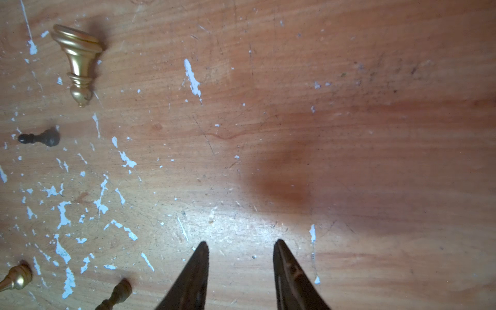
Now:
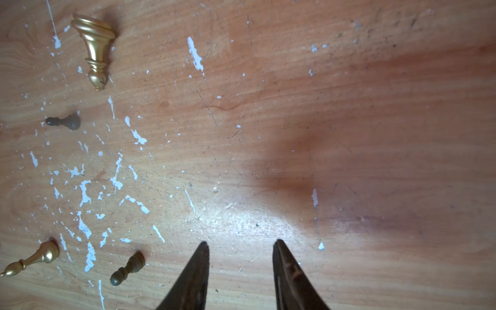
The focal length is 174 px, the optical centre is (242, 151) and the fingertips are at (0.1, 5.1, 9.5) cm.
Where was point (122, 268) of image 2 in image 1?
[107, 300]
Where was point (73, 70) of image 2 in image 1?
[52, 81]
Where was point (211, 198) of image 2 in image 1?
[205, 228]
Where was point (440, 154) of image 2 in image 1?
[432, 199]
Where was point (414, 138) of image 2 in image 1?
[410, 182]
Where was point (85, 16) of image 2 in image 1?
[68, 29]
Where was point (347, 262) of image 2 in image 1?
[342, 296]
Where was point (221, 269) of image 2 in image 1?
[214, 300]
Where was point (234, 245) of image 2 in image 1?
[228, 276]
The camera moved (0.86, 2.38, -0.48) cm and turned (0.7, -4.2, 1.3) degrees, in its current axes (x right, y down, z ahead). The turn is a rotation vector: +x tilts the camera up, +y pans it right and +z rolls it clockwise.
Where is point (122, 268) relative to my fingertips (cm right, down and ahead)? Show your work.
Match in image 1: (107, 300)
Lens distortion: small
With the camera's turn undone = (107, 300) rotated by (-0.7, 4.2, -1.3) degrees = (128, 299)
Shift in y = 299 - 268 = 31 px
Pixels from centre = 299 - 151 = 148 px
Depth = (focal length * move down - pixels from centre * move ahead) / shift = (174 * 2.38 - 148 * (-0.48)) / 31 = (414.12 - (-71.04)) / 31 = 485.16 / 31 = 15.7 cm
Right of the camera ≈ -10.9 cm
Down from the camera ≈ 10.0 cm
Offset = (right, down, depth) - fingertips = (-10.9, 10.0, 15.7) - (0.1, 5.1, 9.5) = (-11.0, 4.9, 6.2) cm
Would the fingertips close on that exact spot? no
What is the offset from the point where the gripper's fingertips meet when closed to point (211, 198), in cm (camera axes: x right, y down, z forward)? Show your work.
Match in image 1: (205, 228)
Lens distortion: small
With the camera's turn undone = (205, 228) rotated by (-0.7, 4.2, -1.3) degrees = (220, 230)
Shift in y = 230 - 198 = 32 px
Pixels from centre = 230 - 151 = 79 px
Depth = (focal length * move down - pixels from centre * move ahead) / shift = (174 * 2.38 - 79 * (-0.48)) / 32 = (414.12 - (-37.92)) / 32 = 452.04 / 32 = 14.1 cm
Right of the camera ≈ -2.5 cm
Down from the camera ≈ 3.6 cm
Offset = (right, down, depth) - fingertips = (-2.5, 3.6, 14.1) - (0.1, 5.1, 9.5) = (-2.6, -1.5, 4.6) cm
Would the fingertips close on that exact spot? no
